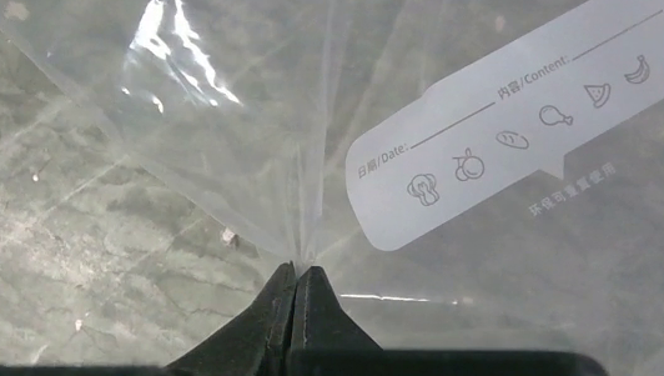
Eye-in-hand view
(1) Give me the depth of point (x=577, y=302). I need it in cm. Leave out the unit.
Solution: 22.1
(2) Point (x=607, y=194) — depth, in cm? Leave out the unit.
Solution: 21.8
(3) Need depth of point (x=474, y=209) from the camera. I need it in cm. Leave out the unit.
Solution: 21.4
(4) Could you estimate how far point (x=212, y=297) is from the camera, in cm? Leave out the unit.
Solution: 21.0
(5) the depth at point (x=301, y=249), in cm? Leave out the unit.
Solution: 21.1
